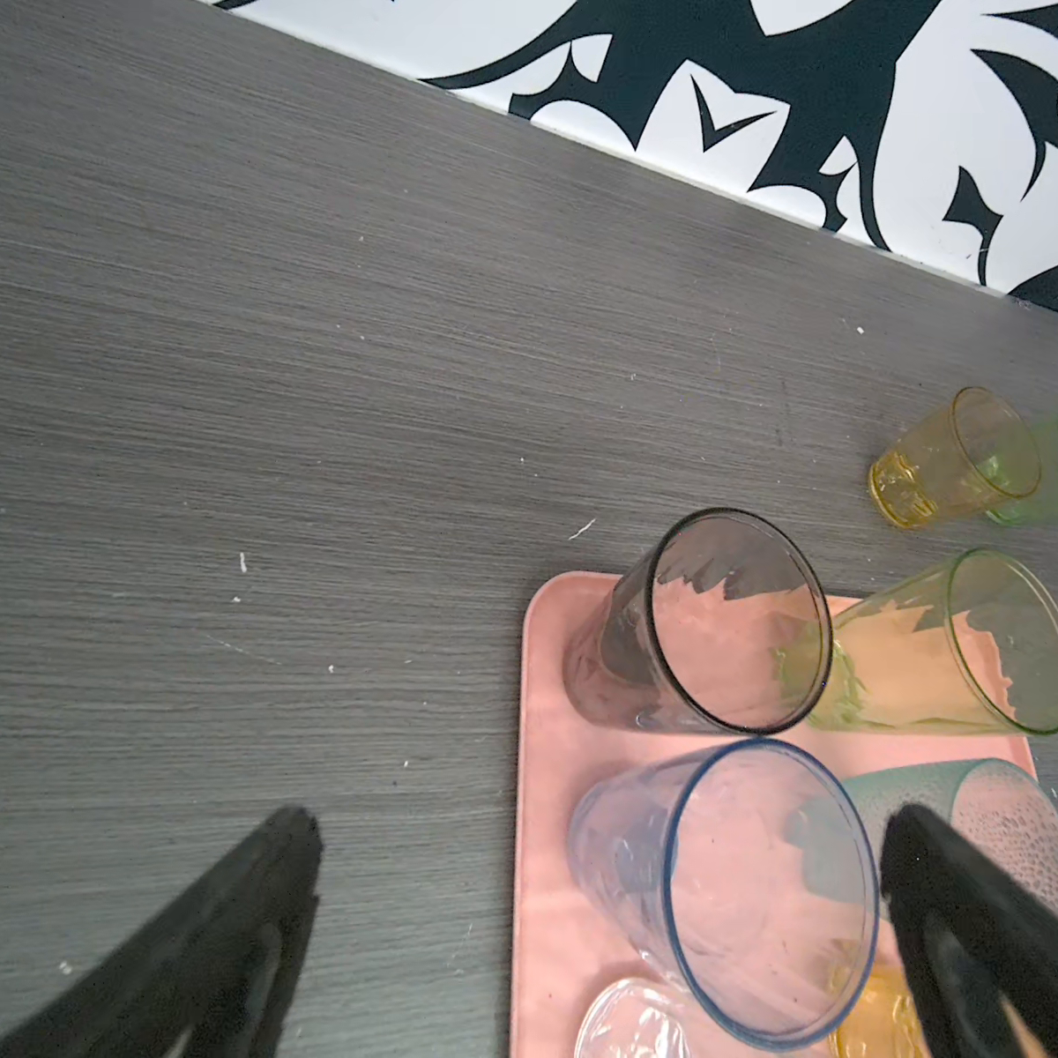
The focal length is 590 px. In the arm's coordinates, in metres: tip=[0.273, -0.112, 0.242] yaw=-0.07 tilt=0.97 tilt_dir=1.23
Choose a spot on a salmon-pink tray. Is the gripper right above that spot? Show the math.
Salmon-pink tray: at (571, 953)
Going straight down, the gripper lands at: (421, 825)
Offset right in the picture ≈ 0.078 m
Offset up in the picture ≈ -0.054 m
Picture right, in the arm's axes = (cos(yaw), sin(yaw)) = (cos(-0.07), sin(-0.07)) = (0.998, -0.070)
Picture up, in the arm's axes = (-sin(yaw), cos(yaw)) = (0.070, 0.998)
Move = offset right * picture right + offset up * picture up = 0.078 * (0.998, -0.070) + (-0.054) * (0.070, 0.998) = (0.074, -0.059) m
Target = tip + move = (0.273, -0.112) + (0.074, -0.059) = (0.347, -0.171) m
Length of the move = sqrt(0.074^2 + (-0.059)^2) = 0.095 m
Lined up (within 0.02 m)? 0.095 >= 0.02, so no
